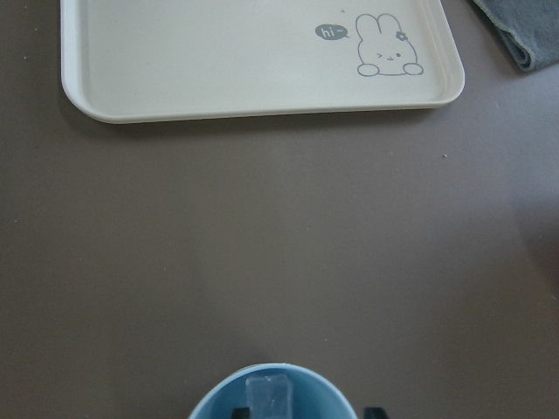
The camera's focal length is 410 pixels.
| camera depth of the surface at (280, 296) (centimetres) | 26 |
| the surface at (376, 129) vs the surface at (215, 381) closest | surface at (215, 381) |
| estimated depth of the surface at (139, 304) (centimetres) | 25 |
